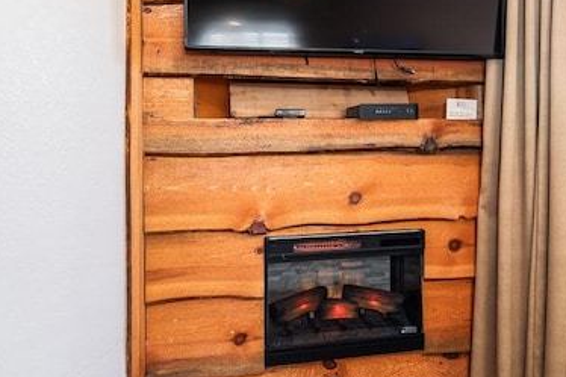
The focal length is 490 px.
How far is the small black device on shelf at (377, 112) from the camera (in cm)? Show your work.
Endpoints: (345, 112), (418, 111)
Real span: about 26.2 cm
Span in the image = sqrt((418 - 345)^2 + (112 - 111)^2) = 73 px
Distance from the camera = focal length * real span / span in the image = 490 * 26.2 / 73 = 175.9 cm
